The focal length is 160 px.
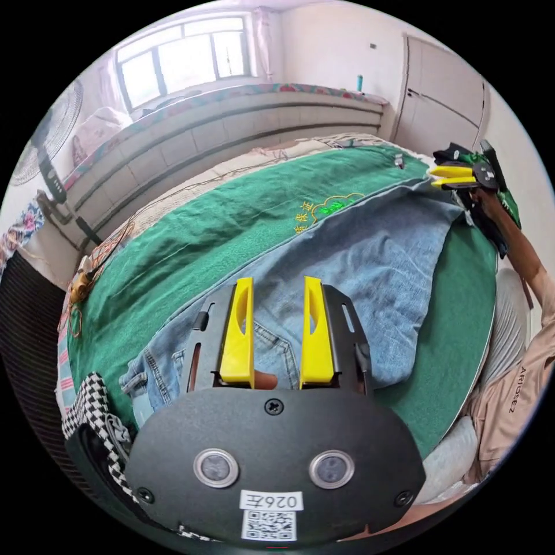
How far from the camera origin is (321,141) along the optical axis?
56.1 cm

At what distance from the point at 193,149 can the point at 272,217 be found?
97.2 centimetres

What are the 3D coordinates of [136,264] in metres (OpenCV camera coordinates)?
(-0.316, -0.040, 0.276)

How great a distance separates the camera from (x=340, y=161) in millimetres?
423

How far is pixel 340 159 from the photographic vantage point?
0.43m

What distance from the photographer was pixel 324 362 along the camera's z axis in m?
0.07

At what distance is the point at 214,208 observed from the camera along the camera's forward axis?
334mm

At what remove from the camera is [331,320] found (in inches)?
3.39

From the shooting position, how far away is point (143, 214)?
1.293 ft

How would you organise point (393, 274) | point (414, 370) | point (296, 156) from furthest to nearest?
point (296, 156)
point (393, 274)
point (414, 370)

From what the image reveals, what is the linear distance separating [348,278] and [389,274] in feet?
0.25

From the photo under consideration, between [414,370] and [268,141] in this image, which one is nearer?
[414,370]

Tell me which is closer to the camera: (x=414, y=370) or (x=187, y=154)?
(x=414, y=370)

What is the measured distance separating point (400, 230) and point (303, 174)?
28.3cm

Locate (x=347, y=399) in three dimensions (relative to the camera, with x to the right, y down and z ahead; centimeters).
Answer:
(2.5, 4.2, 4.7)

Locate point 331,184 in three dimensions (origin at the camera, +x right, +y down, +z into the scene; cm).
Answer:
(13.9, -26.1, 37.3)

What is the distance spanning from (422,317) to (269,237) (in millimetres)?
290

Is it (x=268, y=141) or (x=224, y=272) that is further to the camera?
(x=268, y=141)

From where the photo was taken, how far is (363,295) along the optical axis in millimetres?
221

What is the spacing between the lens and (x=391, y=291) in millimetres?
219

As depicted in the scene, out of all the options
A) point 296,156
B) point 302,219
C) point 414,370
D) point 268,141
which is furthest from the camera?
point 268,141

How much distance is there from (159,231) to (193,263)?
14.2 cm

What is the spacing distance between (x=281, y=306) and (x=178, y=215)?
33.3 cm
